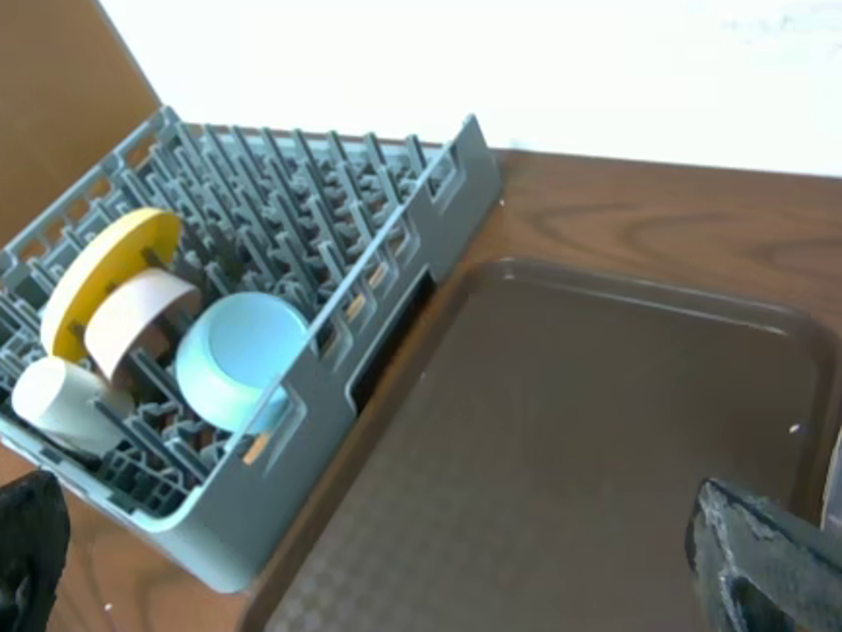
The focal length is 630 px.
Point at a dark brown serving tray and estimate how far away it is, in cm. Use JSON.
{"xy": [594, 389], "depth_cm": 47.7}
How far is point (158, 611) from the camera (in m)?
0.48
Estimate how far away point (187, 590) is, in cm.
48.1
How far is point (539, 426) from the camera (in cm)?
47.2
